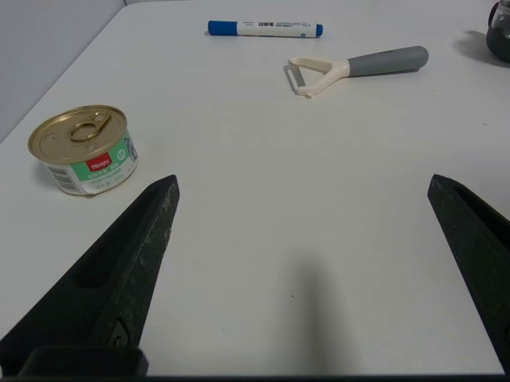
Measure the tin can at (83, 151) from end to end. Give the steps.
Physical span ≈ 8.1 cm
Edges: (69, 110), (98, 194)
Apparent span = sqrt((98 - 69)^2 + (194 - 110)^2) = 89 px
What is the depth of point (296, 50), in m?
0.474
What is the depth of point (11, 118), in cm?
37.8
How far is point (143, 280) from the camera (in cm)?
10.3
